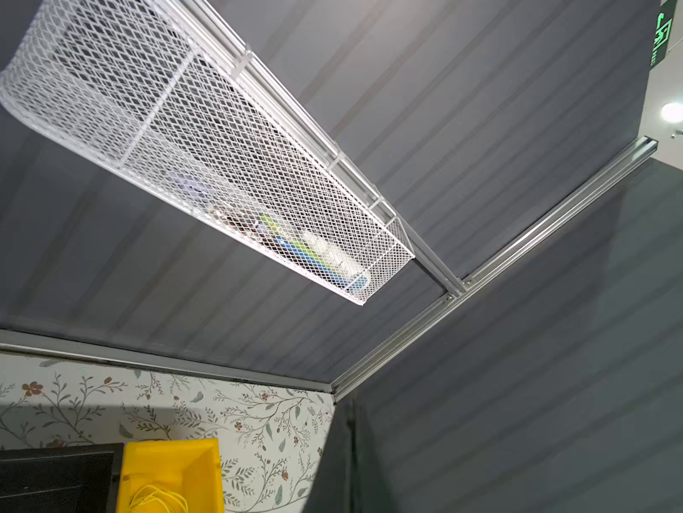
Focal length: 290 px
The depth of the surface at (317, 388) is 0.802 meters.
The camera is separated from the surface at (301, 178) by 0.339 meters.
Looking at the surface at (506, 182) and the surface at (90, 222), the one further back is the surface at (506, 182).
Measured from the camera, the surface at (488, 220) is 0.613 meters away.
